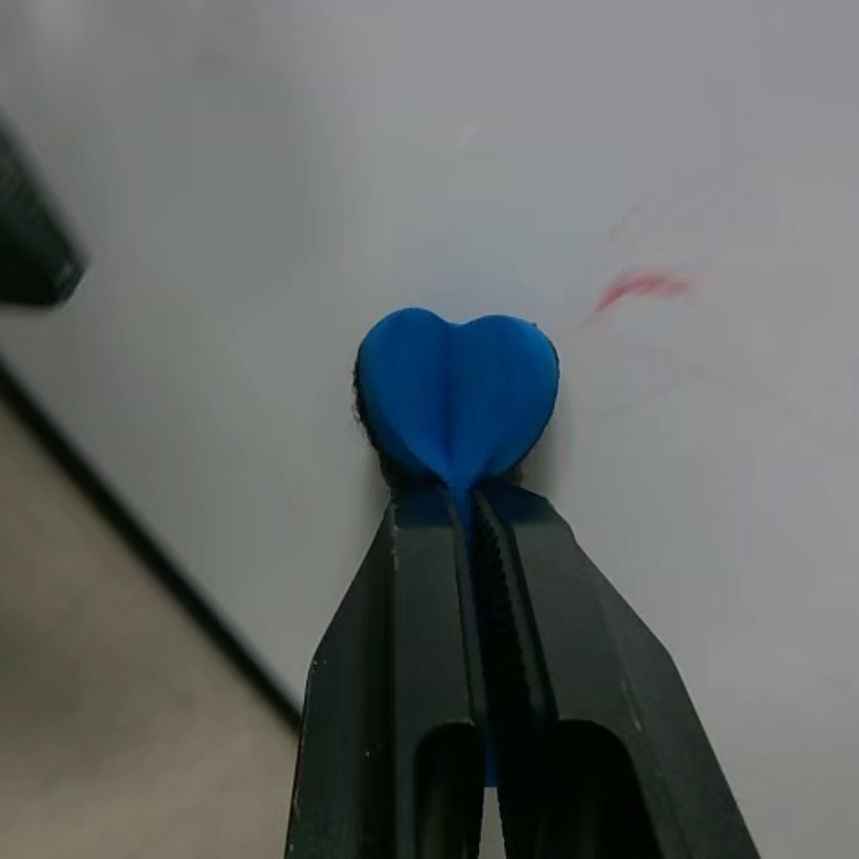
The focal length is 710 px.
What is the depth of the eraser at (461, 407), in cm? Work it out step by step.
Real size ≈ 2.9 cm
Edge pixels: (363, 343), (528, 452)
Apparent size = √((528 - 363)² + (452 - 343)²) = 198 px
Depth = focal length · real size / apparent size = 710 · 2.9 / 198 = 10.4 cm
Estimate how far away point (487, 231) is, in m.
0.11
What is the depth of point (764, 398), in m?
0.10
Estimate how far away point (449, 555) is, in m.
0.07
